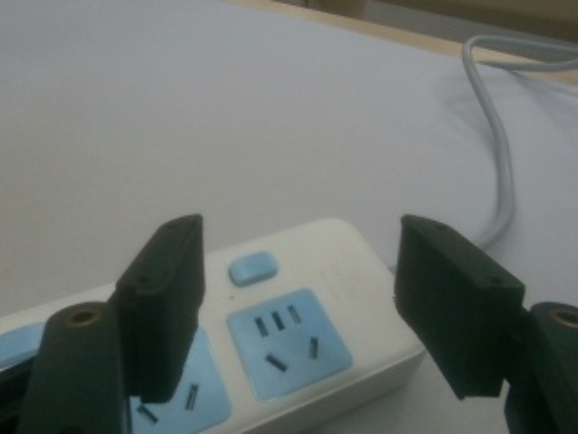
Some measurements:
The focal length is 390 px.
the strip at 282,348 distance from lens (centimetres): 13
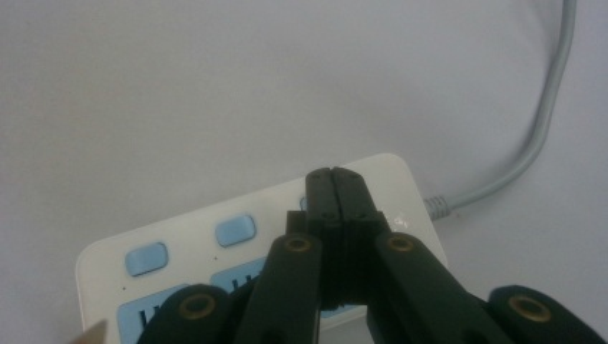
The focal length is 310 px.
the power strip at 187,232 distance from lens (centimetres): 15
